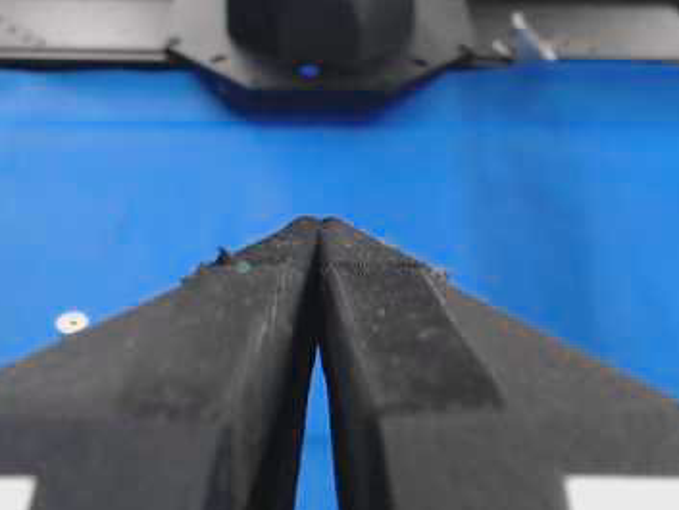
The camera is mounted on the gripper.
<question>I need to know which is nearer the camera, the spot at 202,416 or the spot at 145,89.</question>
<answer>spot at 202,416</answer>
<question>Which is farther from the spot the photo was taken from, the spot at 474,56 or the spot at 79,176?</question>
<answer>spot at 474,56</answer>
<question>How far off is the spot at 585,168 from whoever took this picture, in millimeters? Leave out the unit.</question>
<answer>675</answer>
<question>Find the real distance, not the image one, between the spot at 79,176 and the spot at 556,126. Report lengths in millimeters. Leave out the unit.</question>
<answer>272</answer>
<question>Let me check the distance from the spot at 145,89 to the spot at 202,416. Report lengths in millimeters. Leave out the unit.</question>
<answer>673</answer>
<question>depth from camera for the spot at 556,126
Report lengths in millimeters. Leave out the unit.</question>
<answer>706</answer>
